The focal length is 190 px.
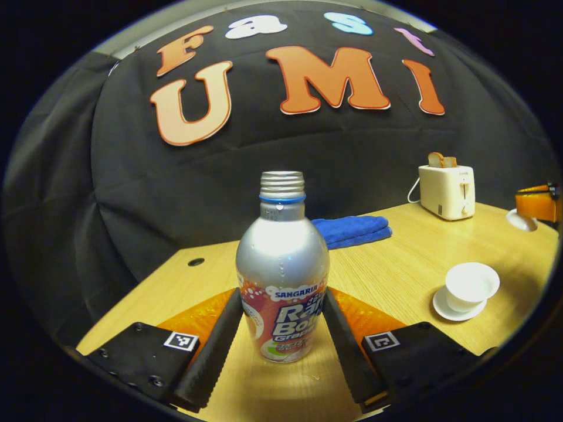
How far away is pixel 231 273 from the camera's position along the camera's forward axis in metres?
0.381

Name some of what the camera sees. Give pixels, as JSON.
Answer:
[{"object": "white saucer", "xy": [449, 312]}, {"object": "silver aluminium water bottle", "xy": [282, 270]}, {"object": "open white porcelain teacup", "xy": [470, 286]}]

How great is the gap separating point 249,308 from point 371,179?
1.907 ft

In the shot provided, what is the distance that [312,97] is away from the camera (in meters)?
0.430

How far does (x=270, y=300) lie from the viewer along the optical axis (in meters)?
0.096

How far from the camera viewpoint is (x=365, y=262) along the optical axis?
0.316m

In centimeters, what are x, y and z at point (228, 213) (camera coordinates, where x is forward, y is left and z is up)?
(55.2, 16.1, -0.7)

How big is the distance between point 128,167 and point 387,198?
88.9cm

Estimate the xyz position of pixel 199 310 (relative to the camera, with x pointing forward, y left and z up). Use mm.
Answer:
(99, 54, -74)

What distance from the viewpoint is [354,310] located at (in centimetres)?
9.9

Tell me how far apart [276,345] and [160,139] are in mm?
603

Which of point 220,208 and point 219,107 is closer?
point 219,107

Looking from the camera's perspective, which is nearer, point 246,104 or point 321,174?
point 246,104

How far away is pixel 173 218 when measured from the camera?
20.95 inches

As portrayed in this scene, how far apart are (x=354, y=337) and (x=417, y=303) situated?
0.186 meters

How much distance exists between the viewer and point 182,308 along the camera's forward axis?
10.32 inches

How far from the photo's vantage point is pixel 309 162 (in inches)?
20.26
